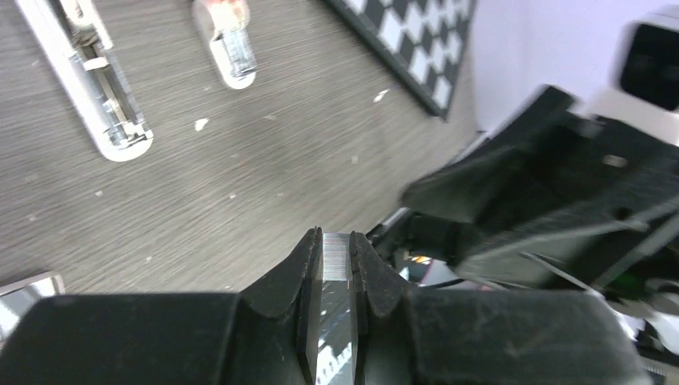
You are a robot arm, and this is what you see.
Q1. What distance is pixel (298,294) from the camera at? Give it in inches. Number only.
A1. 3.0

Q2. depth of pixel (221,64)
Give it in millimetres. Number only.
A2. 257

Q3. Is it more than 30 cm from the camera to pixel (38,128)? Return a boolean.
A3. False

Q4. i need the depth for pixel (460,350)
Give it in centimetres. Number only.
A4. 3.0

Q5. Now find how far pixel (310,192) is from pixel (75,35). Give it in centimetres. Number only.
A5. 22.3

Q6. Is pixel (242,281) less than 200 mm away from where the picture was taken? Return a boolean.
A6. False

